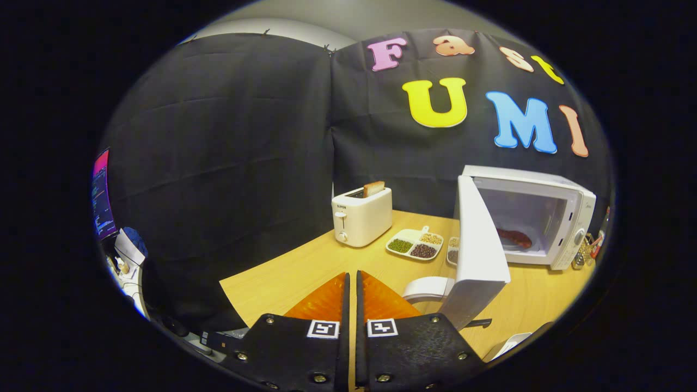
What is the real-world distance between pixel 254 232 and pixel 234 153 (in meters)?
0.391

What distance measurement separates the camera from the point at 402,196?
838 millimetres

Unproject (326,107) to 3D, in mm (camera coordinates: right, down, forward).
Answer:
(-148, -610, 851)

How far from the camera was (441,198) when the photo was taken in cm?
72.9

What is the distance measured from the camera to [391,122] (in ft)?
2.518

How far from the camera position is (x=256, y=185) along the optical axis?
66.5 centimetres

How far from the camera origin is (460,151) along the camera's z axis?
0.627m

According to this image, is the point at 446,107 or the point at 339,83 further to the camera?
the point at 339,83

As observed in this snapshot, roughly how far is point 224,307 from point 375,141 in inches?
49.04

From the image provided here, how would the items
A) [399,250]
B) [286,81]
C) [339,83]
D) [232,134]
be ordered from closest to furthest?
[399,250] < [232,134] < [286,81] < [339,83]

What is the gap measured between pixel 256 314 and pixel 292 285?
0.123 meters

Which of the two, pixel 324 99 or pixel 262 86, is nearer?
pixel 262 86

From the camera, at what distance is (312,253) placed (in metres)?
0.492

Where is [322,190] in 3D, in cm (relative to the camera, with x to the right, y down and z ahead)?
(-16.3, -7.6, 94.0)

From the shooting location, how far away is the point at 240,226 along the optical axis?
24.77 inches

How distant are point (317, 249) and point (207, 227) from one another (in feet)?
1.522

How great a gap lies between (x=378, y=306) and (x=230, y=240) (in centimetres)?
73.6

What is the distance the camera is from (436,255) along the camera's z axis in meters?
0.412

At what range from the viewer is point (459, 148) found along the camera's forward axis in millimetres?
625

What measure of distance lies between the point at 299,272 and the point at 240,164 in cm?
52.6

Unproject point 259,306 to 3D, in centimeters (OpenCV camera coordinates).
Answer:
(-19.7, 25.0, 27.5)

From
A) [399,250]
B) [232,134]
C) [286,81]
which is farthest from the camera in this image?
[286,81]

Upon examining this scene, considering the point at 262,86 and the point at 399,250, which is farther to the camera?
the point at 262,86
